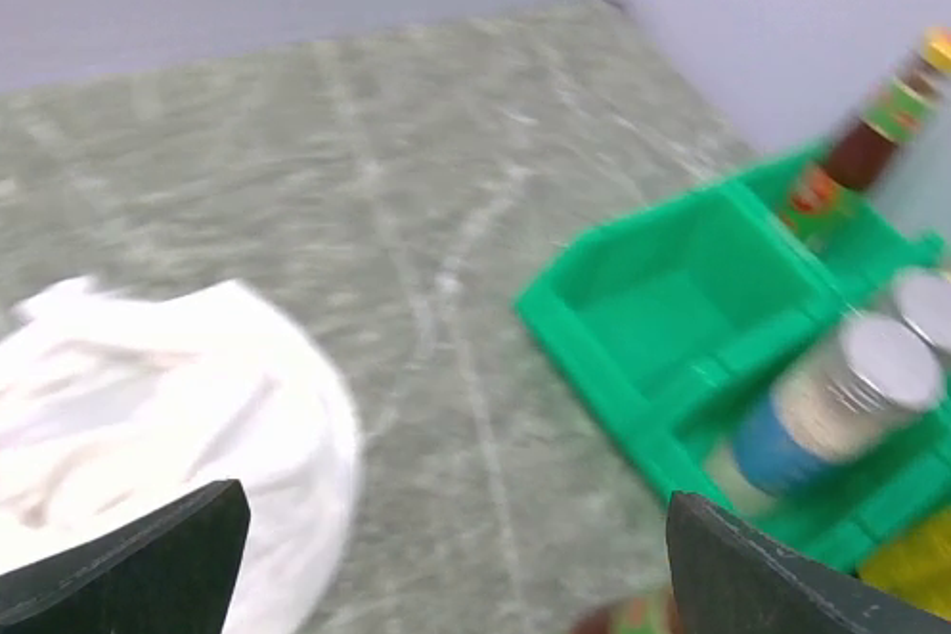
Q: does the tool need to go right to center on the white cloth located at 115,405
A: Nope.
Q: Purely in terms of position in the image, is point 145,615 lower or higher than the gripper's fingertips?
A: Point 145,615 is lower in the image.
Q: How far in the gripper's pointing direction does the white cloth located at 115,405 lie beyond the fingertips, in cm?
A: 18.1 centimeters more.
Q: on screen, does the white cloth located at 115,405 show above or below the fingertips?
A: In the picture, the white cloth located at 115,405 is above the fingertips.
